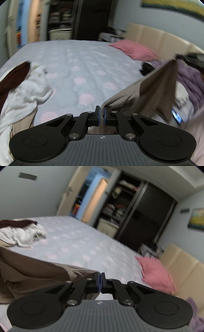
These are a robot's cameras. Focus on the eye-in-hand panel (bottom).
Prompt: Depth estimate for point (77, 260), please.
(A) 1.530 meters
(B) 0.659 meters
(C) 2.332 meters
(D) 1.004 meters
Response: B

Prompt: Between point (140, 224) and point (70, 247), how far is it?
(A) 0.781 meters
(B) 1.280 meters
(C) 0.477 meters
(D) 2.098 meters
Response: D

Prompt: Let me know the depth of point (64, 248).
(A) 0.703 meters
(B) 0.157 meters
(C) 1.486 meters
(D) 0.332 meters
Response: A

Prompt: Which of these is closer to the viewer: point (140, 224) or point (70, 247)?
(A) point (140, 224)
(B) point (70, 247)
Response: B

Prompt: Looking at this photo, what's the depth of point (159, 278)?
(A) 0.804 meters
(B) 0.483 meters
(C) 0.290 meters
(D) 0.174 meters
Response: A

